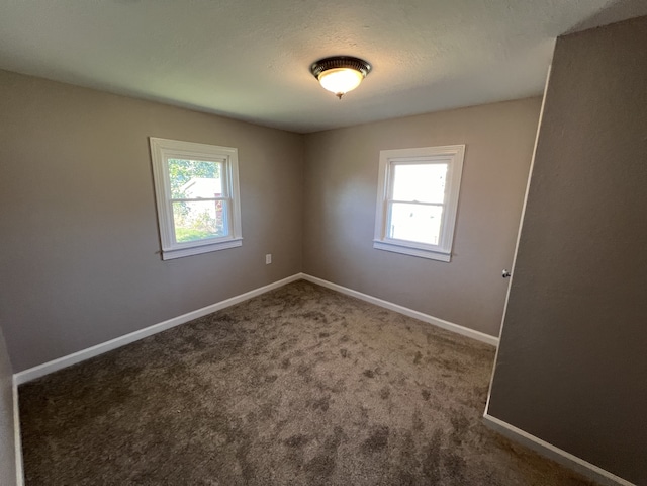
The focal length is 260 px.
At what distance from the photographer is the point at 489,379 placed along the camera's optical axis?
2080mm

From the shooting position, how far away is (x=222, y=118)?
282cm

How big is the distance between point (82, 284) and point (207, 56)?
2.06 m

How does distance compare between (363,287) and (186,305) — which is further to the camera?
(363,287)

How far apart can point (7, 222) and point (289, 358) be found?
89.5 inches

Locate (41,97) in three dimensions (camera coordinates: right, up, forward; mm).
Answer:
(-1981, 1021, 1805)

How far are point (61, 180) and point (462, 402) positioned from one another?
11.1 ft

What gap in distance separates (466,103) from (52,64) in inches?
119

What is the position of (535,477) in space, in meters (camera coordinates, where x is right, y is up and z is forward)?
(1.14, -1.26, 1.38)

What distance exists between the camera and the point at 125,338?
7.94ft

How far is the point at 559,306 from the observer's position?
1349 millimetres

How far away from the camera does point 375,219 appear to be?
316 centimetres

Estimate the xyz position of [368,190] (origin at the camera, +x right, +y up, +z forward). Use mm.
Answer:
(557, 645, 3178)

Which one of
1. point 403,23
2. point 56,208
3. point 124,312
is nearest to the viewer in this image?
point 403,23

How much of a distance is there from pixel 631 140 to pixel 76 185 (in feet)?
11.2

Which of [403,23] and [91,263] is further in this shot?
[91,263]

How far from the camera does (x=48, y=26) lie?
46.9 inches

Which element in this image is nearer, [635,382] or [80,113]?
[635,382]

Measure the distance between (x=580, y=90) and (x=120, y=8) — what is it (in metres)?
2.05

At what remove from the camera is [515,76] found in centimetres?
170

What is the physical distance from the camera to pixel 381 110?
8.30 feet

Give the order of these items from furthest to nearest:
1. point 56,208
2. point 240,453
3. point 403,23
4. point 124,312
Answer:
point 124,312 > point 56,208 > point 240,453 > point 403,23

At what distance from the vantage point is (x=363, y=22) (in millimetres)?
1153
